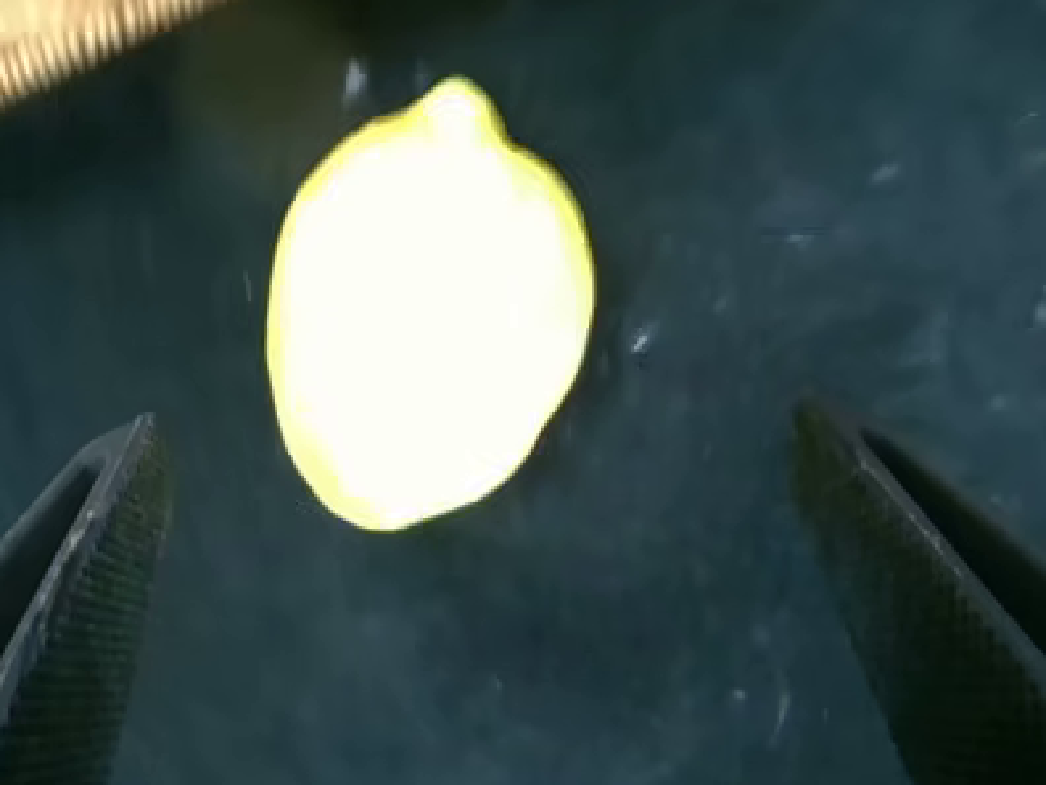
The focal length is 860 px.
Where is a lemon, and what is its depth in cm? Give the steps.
Position in the image: (429, 302)
Edge pixels: (283, 439), (565, 183)
Apparent span = √((565 − 283)² + (439 − 183)²) = 381 px
Physical span ≈ 7.3 cm
Distance = focal length × physical span ÷ apparent span = 860 × 7.3 ÷ 381 = 16.5 cm
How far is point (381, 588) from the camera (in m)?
0.222
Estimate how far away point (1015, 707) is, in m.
0.075
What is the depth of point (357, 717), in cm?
23.0
